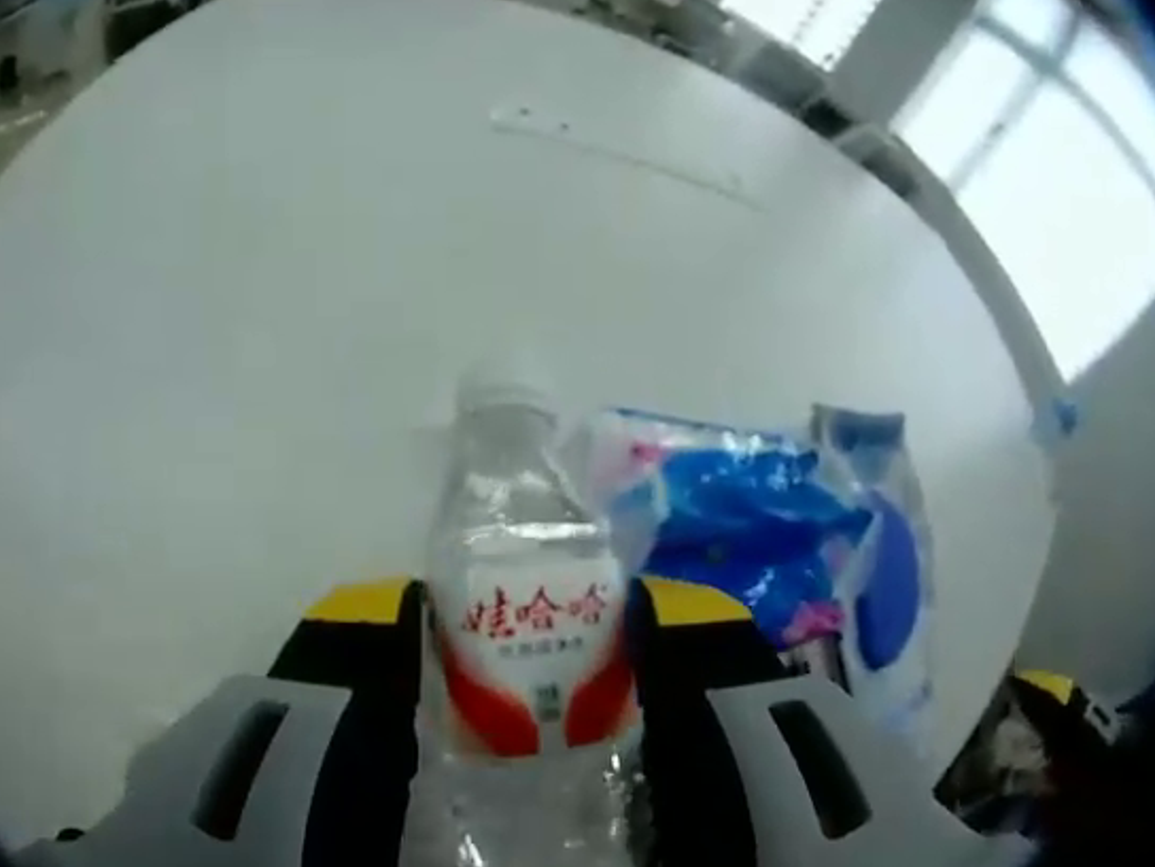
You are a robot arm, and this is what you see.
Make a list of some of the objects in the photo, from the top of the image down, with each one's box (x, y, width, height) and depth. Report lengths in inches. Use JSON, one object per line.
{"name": "white chair", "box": [724, 23, 104, 92], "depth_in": 63.3}
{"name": "blue plastic package", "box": [590, 410, 283, 238], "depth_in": 6.0}

